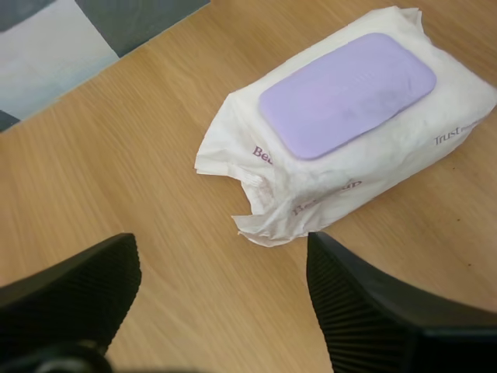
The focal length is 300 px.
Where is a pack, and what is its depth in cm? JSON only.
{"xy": [311, 187], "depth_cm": 19.0}
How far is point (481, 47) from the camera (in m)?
0.28
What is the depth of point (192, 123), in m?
0.31
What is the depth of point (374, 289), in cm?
6.9
